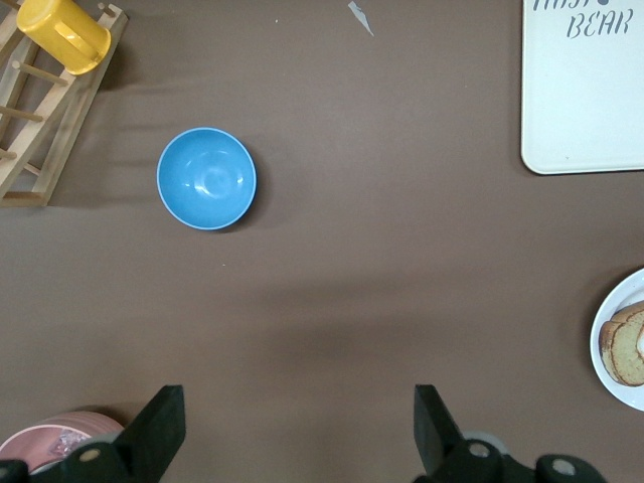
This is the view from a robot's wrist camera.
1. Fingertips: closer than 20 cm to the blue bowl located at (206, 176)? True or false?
False.
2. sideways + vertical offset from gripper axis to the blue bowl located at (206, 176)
Left: 15.9 cm, up: 12.6 cm.
